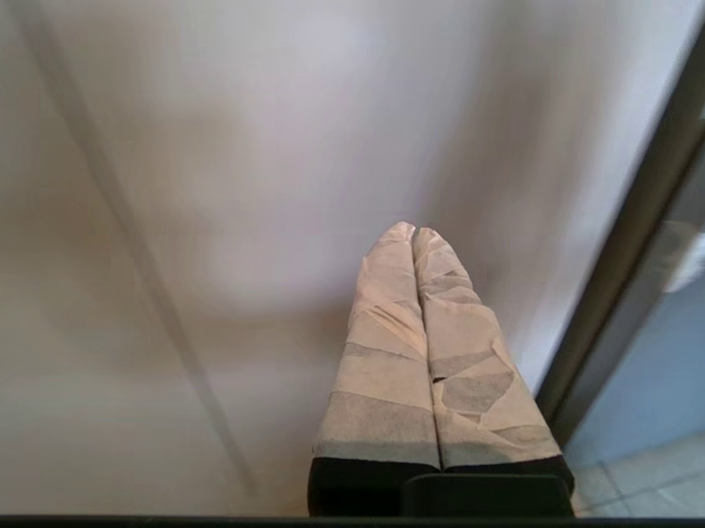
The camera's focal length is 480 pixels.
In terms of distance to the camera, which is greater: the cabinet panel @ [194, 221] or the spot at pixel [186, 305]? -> the spot at pixel [186, 305]
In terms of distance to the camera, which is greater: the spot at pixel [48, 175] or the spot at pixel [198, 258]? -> the spot at pixel [198, 258]
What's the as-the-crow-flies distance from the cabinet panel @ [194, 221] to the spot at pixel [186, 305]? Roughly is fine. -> 106 millimetres
